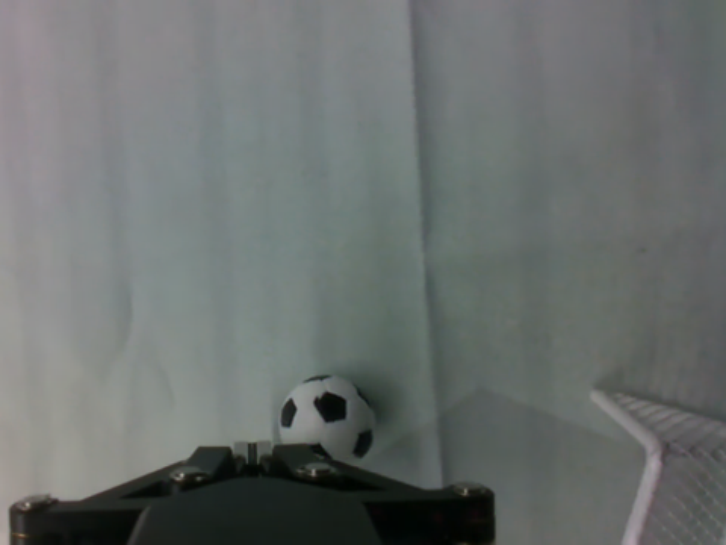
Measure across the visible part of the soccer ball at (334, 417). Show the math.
True span ≈ 3.2 cm
Edge pixels: (287, 401), (372, 431)
Span in pixels = √((372 - 287)² + (431 - 401)²) = 90 px
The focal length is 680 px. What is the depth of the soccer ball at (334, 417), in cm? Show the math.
Distance = focal length × true span / span in pixels = 680 × 3.2 / 90 = 24.2 cm
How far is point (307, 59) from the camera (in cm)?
25.7
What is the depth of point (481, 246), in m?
0.255
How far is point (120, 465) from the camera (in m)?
0.278
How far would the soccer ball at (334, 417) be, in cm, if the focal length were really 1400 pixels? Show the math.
Distance = focal length × true span / span in pixels = 1400 × 3.2 / 90 = 49.8 cm
